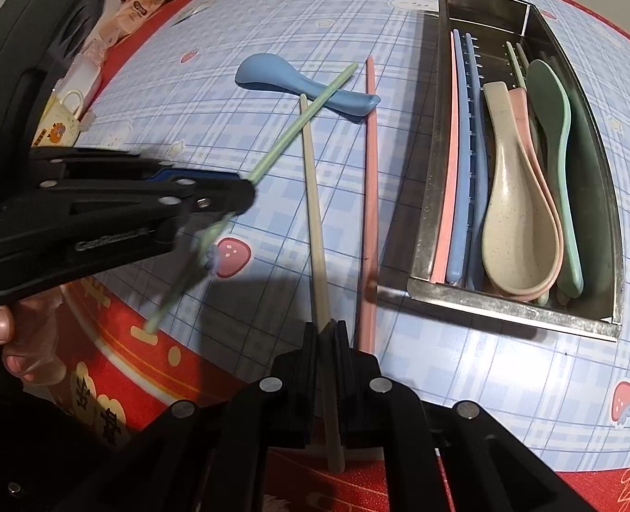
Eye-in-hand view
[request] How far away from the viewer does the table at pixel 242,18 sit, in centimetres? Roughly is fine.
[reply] 27cm.
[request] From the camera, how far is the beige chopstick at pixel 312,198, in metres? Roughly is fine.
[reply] 0.15m, roughly.
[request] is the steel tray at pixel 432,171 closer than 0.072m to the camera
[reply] No
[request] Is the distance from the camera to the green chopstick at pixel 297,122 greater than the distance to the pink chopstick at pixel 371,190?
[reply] Yes
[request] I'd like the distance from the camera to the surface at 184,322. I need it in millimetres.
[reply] Depth: 156mm.
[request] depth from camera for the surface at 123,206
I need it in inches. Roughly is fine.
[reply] Maybe 3in.
